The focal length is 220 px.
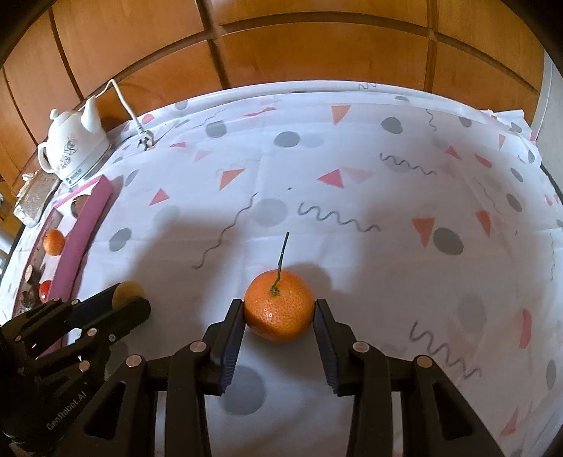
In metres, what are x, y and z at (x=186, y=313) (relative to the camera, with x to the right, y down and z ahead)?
(-0.067, 0.058, 0.135)

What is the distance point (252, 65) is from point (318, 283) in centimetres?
38.3

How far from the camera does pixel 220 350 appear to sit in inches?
2.84

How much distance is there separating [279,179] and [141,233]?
0.148 meters

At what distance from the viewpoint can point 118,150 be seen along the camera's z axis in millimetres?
361

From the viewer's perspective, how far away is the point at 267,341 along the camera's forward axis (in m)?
0.120

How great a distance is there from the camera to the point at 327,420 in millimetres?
85

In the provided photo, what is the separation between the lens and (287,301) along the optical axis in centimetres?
10.4

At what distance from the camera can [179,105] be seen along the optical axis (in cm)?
34.8

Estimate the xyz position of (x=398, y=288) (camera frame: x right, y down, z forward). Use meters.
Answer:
(0.080, 0.040, 0.130)

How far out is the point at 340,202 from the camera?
0.184 metres

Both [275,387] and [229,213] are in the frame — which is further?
[229,213]

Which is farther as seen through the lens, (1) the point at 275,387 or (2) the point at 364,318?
(2) the point at 364,318

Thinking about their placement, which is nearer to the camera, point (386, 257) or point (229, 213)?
point (386, 257)

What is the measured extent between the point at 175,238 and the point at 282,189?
0.349ft

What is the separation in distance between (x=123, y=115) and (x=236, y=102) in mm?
300

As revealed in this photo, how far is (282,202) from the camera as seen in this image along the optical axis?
192 millimetres
